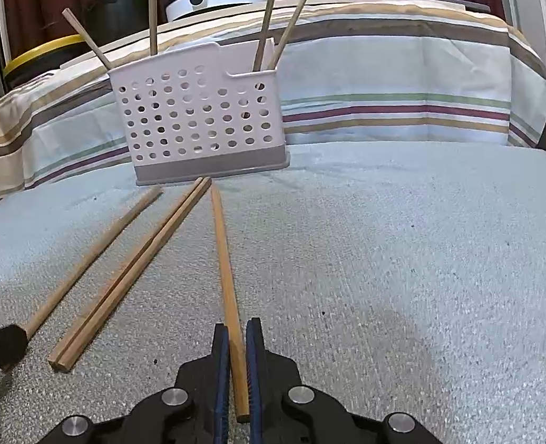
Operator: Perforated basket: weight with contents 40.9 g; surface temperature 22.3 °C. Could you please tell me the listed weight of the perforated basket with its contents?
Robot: 40.9 g
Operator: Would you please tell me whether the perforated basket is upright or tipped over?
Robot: Upright
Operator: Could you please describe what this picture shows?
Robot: A black two-fingered gripper is over a speckled grey surface with several wooden sticks lying on it, in front of a pale perforated basket holding more sticks and a striped cloth.
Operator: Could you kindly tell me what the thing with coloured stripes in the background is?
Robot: A striped cloth
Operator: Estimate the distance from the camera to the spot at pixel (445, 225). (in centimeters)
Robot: ~19.7 cm
